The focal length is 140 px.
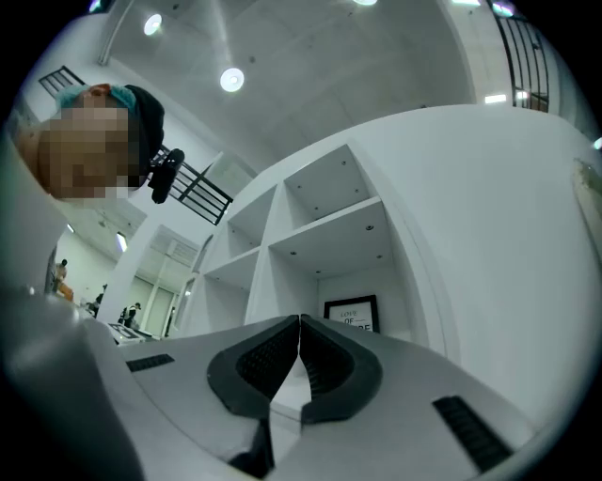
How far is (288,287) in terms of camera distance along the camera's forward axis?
340 mm

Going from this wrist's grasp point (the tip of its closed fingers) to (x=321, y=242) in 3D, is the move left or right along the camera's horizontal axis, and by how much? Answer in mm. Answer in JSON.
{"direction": "right", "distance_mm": 50}

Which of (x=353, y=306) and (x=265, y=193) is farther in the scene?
(x=265, y=193)

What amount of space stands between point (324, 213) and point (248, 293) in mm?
537

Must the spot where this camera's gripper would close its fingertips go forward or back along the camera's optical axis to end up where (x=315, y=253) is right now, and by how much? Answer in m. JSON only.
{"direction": "forward", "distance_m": 0.229}

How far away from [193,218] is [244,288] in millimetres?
2171

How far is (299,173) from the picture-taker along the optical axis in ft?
1.509

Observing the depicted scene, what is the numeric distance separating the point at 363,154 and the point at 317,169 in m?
0.175

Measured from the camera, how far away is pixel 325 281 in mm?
450

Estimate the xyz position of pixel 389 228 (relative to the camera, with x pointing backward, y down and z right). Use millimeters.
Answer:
(-227, -26, 157)

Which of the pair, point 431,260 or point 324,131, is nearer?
point 431,260

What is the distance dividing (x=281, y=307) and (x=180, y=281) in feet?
12.549

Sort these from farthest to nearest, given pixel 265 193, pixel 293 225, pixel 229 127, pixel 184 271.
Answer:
pixel 184 271
pixel 229 127
pixel 265 193
pixel 293 225

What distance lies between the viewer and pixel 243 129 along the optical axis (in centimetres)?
245.5

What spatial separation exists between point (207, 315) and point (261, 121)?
3402 millimetres

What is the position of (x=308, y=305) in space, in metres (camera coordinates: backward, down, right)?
(-0.386, 0.179, 0.022)

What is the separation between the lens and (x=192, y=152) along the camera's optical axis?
7.014ft

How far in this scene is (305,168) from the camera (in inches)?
17.56

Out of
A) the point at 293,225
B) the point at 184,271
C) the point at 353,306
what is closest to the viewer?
the point at 353,306

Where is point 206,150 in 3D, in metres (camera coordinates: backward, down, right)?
(-2.428, -2.013, -2.054)

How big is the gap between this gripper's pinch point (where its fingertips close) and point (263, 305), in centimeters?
18.6

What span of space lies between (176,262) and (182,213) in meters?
1.473

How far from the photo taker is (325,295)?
0.425m

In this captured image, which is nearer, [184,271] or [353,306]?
[353,306]

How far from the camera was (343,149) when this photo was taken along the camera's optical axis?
0.385 meters

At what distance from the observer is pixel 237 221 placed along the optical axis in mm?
687

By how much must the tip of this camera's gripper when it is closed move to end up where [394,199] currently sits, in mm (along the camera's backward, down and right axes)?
(-90, -122, 155)
